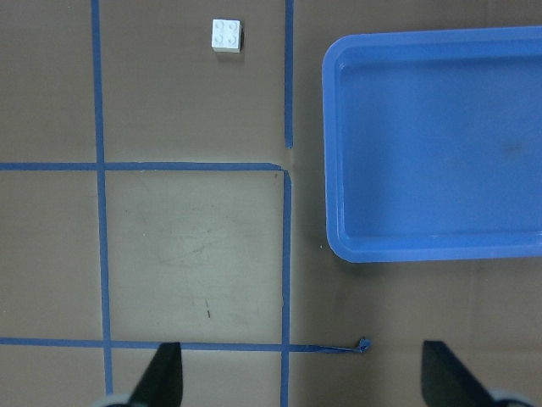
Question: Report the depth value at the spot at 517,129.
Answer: About 478 millimetres

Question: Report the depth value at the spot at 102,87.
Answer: About 492 millimetres

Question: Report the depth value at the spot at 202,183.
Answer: About 500 millimetres

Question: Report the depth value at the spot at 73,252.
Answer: About 516 millimetres

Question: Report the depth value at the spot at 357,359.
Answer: About 518 millimetres

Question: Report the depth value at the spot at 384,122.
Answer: About 483 millimetres

